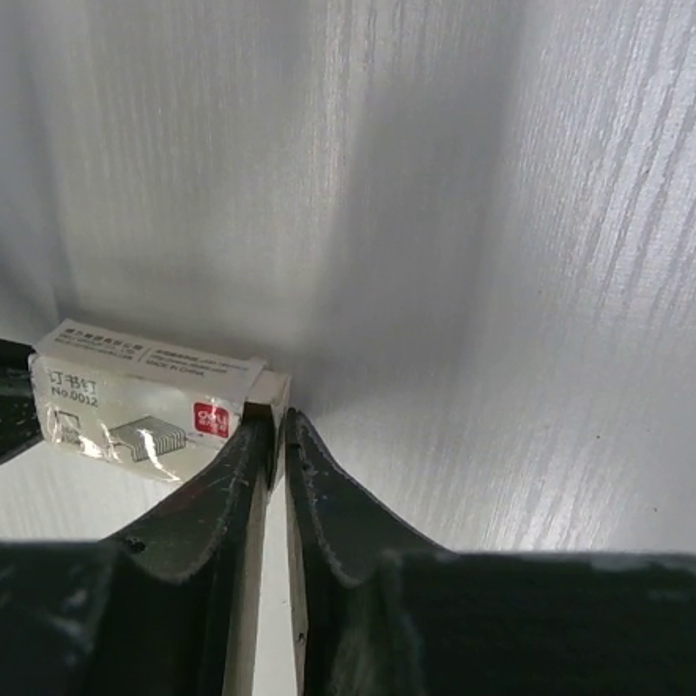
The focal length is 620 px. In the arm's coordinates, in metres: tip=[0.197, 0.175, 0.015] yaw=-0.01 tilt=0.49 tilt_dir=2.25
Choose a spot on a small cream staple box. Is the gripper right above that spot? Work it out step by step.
Small cream staple box: at (148, 407)
Going straight down, the gripper lands at: (274, 425)
Offset right in the image ≈ -0.026 m
Offset up in the image ≈ 0.009 m
Image right, in the arm's axes = (cos(yaw), sin(yaw)) = (cos(-0.01), sin(-0.01)) = (1.000, -0.010)
Image up, in the arm's axes = (-sin(yaw), cos(yaw)) = (0.010, 1.000)
Move = offset right · image right + offset up · image up = -0.026 · (1.000, -0.010) + 0.009 · (0.010, 1.000) = (-0.026, 0.009) m
Target = tip + move = (0.197, 0.175) + (-0.026, 0.009) = (0.171, 0.184) m
Length of the move = √((-0.026)² + 0.009²) = 0.028 m
Lined up (within 0.02 m)? 0.028 ≥ 0.02, so no
